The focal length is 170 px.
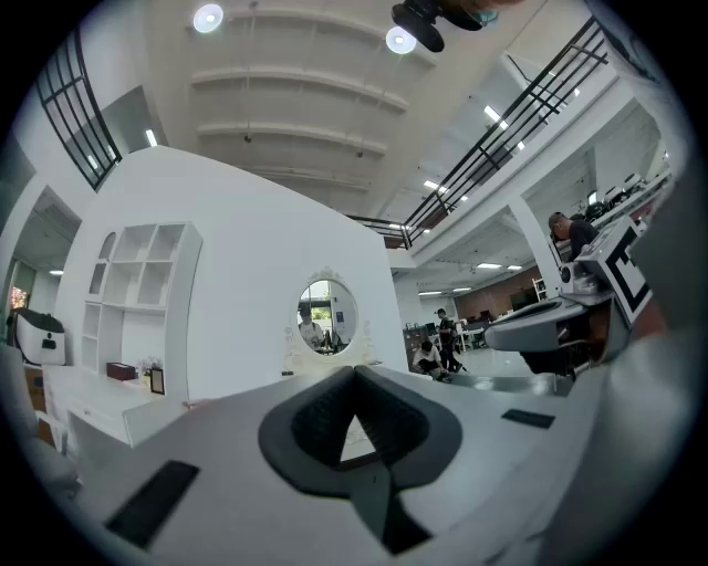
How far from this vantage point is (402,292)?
4758 millimetres

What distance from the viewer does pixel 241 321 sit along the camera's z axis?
1.003 metres

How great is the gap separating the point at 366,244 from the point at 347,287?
519 millimetres

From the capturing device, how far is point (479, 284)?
19.712 ft

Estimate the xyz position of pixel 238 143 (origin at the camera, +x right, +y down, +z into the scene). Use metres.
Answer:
(-3.136, -3.777, 3.269)

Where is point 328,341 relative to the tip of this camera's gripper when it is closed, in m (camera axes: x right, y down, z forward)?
(-0.181, 0.383, 1.027)

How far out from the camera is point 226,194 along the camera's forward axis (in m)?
1.273

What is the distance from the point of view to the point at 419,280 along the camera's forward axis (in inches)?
194.36

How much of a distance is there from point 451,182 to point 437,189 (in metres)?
0.400

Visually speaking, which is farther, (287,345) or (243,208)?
(243,208)

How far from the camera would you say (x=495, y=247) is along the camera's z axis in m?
3.543

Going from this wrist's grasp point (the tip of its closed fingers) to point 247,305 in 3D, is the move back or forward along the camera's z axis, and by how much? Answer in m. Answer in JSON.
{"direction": "forward", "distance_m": 0.941}

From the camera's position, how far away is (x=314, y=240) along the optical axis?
4.594 ft

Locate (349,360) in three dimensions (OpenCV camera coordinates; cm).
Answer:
(-2.3, 57.0, 110.0)

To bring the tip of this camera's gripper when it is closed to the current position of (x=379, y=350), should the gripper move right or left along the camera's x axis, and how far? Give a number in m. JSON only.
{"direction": "right", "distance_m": 0.205}

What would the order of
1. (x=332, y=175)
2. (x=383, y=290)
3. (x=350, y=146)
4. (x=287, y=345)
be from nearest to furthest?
(x=287, y=345)
(x=383, y=290)
(x=350, y=146)
(x=332, y=175)

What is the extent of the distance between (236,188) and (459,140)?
18.500 ft

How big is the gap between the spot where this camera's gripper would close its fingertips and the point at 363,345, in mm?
1147

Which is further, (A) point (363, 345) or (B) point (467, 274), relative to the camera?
(B) point (467, 274)

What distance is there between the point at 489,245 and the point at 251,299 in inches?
193.43

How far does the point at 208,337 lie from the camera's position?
885mm

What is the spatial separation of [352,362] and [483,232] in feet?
11.771

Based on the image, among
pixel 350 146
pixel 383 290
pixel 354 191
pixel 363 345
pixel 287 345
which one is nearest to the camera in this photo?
pixel 287 345

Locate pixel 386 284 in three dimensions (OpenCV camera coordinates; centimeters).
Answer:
(31.0, 4.3, 148.5)

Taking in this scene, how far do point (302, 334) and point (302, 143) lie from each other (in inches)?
202.45

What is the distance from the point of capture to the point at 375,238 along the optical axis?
5.408 feet

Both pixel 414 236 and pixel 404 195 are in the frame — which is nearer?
pixel 414 236
